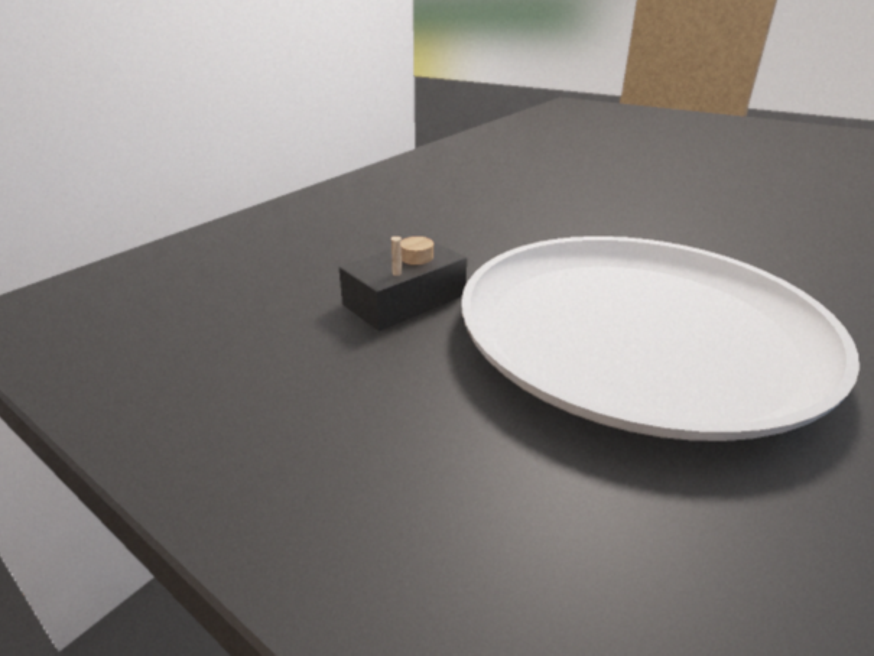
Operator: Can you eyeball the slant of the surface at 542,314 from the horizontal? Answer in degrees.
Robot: 0
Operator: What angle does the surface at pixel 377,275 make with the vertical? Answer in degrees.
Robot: 90
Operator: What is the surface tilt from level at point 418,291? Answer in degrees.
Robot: 90
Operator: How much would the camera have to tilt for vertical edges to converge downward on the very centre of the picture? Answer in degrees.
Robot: 58
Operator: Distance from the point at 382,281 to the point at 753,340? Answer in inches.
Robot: 8
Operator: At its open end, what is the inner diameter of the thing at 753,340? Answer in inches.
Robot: 7
